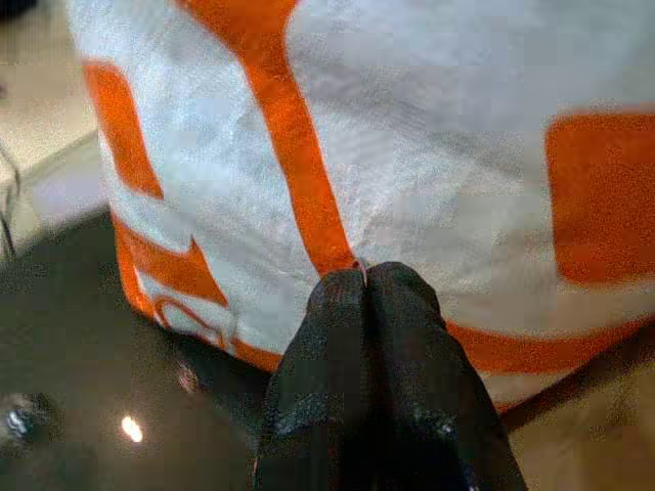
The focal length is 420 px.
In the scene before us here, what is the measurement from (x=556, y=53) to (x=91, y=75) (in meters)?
0.172

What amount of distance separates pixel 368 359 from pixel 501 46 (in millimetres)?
66

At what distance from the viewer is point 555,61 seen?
80 millimetres

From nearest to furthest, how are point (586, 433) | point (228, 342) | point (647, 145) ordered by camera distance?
point (647, 145) < point (586, 433) < point (228, 342)

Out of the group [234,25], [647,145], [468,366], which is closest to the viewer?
[468,366]

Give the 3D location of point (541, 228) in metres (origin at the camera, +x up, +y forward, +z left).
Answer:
(0.003, 0.109, -0.057)

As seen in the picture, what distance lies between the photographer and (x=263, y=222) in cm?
15.4

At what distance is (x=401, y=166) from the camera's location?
0.370 ft

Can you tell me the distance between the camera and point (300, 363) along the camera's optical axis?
0.212 ft

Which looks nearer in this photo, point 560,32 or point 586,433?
point 560,32

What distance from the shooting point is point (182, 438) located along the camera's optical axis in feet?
0.798

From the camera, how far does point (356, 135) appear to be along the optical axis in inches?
4.50

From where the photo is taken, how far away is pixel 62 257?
29.5 cm

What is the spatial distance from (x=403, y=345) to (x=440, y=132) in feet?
0.192

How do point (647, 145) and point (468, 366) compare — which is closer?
point (468, 366)

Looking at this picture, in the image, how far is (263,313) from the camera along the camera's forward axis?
0.651 ft

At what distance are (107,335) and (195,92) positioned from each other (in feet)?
0.653

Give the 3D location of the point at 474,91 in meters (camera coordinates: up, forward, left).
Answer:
(0.033, 0.091, -0.033)

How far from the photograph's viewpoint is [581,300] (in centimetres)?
12.5

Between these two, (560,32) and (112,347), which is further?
(112,347)

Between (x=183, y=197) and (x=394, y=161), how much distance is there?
0.097m

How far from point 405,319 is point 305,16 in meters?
0.077

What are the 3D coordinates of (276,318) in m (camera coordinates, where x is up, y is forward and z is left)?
(-0.037, 0.196, 0.024)
